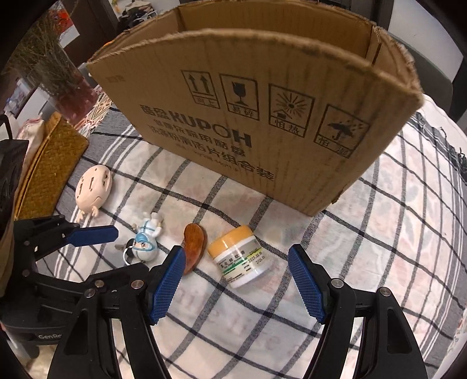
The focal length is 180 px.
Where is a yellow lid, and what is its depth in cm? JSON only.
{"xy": [230, 241], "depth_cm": 12.9}
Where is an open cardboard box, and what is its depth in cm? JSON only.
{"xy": [262, 116], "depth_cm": 7.2}
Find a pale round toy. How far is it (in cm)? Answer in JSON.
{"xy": [93, 186], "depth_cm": 17.5}
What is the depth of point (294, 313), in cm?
13.8
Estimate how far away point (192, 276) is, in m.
0.161
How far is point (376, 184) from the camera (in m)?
0.164
